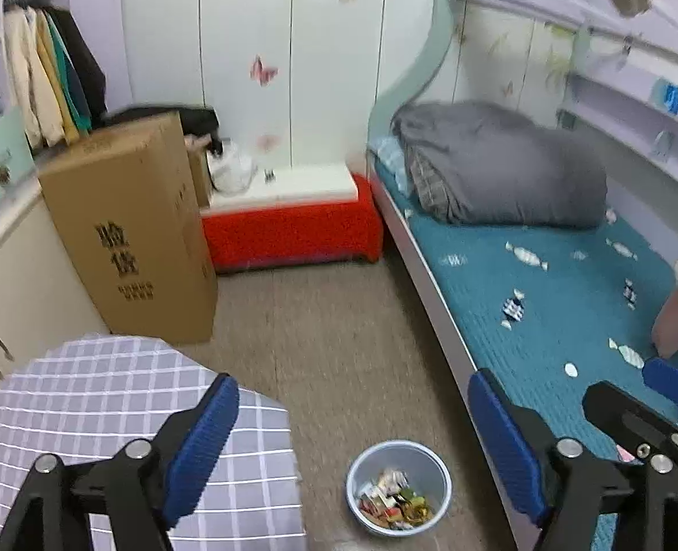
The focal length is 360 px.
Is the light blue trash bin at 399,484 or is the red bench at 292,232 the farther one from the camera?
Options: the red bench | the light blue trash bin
the red bench
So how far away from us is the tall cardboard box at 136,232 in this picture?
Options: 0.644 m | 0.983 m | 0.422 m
0.983 m
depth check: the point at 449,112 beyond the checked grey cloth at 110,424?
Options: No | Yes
Yes
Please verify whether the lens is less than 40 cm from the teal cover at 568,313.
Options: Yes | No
No
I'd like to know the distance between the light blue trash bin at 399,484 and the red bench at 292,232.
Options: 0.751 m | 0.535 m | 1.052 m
1.052 m
